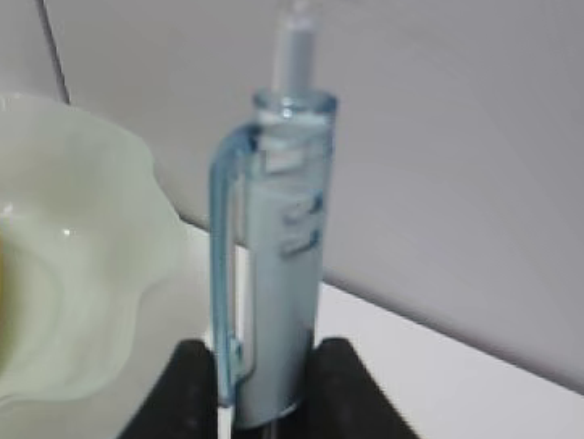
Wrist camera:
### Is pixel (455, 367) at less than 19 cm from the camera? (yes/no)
No

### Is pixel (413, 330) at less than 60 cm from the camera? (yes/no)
Yes

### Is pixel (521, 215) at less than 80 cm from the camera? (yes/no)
Yes

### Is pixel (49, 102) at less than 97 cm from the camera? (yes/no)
Yes

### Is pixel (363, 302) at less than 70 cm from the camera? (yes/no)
Yes

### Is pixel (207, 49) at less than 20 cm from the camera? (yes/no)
No

